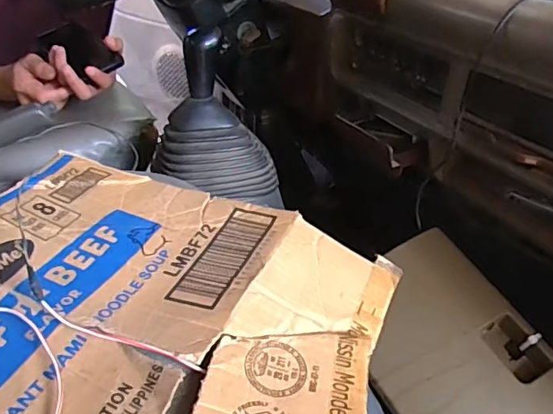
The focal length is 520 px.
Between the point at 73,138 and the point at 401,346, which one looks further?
the point at 73,138

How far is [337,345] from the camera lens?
0.384m

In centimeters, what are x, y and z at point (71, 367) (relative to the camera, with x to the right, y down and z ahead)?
(-14.4, 11.3, 34.9)

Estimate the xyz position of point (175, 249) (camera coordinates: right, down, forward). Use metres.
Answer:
(-0.092, 0.039, 0.459)

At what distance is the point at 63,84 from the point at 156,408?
0.569 metres

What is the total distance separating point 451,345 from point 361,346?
0.885 feet

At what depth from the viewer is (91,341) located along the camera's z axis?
1.195ft

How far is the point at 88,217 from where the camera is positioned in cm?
48.5

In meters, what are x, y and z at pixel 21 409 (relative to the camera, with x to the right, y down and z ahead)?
(-0.168, 0.134, 0.325)

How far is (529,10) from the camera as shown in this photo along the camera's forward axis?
54.5 cm

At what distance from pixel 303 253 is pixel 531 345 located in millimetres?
330

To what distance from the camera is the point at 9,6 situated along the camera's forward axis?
974mm

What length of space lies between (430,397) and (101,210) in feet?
1.334

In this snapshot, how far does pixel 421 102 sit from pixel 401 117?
0.033 meters

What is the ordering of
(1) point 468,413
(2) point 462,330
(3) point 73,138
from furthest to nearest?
(3) point 73,138 → (2) point 462,330 → (1) point 468,413

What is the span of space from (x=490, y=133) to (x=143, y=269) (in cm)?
42.7

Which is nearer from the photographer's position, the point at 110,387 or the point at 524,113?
the point at 110,387

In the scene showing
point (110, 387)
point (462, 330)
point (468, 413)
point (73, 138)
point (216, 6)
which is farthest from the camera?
point (216, 6)

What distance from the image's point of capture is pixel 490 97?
1.996 feet

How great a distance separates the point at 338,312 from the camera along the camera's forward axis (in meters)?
0.424

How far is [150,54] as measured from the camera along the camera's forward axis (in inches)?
63.77

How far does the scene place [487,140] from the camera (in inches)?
24.41

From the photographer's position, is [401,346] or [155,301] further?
[401,346]
